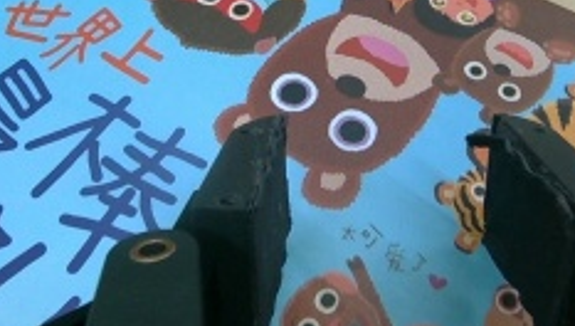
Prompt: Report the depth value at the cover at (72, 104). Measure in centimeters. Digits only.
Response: 13.9

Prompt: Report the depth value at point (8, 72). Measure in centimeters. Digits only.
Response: 14.6

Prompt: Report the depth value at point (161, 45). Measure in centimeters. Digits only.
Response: 14.5

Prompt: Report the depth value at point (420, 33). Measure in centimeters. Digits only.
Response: 13.8

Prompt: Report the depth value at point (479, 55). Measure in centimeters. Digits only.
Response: 13.2

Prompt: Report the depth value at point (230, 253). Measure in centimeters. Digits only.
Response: 7.0

